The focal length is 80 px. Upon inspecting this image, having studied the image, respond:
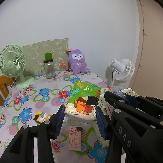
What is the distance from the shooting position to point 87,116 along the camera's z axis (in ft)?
0.338

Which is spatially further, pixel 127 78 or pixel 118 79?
pixel 118 79

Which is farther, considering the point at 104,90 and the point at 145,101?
the point at 104,90

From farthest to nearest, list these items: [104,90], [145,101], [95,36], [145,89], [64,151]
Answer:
1. [145,89]
2. [95,36]
3. [104,90]
4. [64,151]
5. [145,101]

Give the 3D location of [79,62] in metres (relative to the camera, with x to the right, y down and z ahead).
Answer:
(-0.013, -0.147, 0.589)

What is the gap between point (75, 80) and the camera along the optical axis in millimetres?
521

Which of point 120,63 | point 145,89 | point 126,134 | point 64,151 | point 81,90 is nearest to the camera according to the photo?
point 126,134

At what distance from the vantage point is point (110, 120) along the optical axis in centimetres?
7.6

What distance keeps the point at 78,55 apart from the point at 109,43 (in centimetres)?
41.6

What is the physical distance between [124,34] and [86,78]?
0.805m

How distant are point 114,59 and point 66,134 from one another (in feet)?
2.421

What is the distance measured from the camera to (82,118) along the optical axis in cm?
10.1

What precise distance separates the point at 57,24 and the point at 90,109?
660mm

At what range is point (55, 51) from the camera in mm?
595

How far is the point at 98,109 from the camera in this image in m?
0.104

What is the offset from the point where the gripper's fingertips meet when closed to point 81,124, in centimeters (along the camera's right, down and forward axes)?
(0.6, 11.2, 12.3)

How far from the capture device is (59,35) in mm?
534

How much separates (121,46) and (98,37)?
36.1 cm

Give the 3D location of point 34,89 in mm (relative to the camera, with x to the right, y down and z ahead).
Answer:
(-298, 48, 426)

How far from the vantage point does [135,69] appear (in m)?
1.012

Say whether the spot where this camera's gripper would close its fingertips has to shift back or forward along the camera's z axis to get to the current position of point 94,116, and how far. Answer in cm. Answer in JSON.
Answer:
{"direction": "back", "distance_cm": 2.4}

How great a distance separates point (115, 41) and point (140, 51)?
50.5 cm

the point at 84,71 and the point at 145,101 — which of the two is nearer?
the point at 145,101

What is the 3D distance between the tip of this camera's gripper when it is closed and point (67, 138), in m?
0.166

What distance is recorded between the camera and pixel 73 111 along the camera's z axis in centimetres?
10.4

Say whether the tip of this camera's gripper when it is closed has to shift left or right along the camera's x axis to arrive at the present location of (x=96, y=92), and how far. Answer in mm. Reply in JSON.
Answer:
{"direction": "right", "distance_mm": 31}

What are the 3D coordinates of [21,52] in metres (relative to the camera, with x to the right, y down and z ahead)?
(-0.343, -0.177, 0.318)
